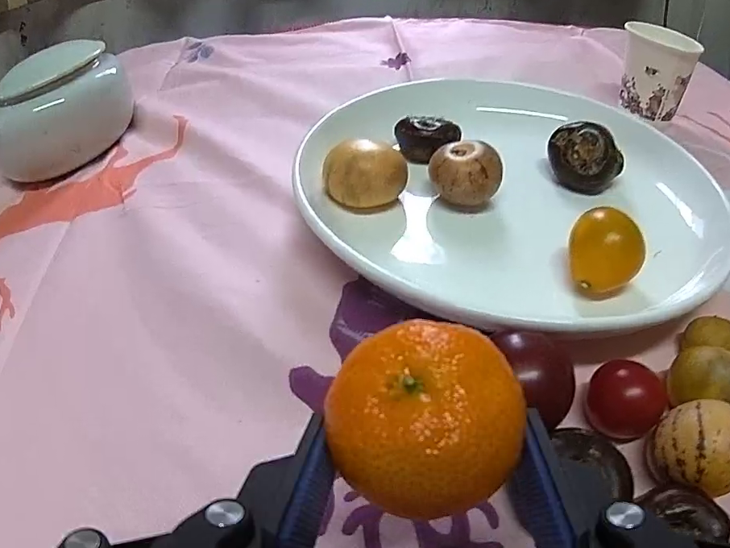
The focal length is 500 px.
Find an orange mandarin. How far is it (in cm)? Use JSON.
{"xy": [425, 420], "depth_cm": 9.3}
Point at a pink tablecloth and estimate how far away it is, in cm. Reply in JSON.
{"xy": [100, 346], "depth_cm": 19.6}
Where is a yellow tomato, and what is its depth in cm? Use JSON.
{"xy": [607, 251], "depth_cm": 21.2}
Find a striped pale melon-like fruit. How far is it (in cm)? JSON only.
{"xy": [703, 448], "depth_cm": 14.4}
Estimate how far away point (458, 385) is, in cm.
9.7
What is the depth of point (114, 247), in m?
0.244
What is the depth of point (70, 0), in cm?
68.8
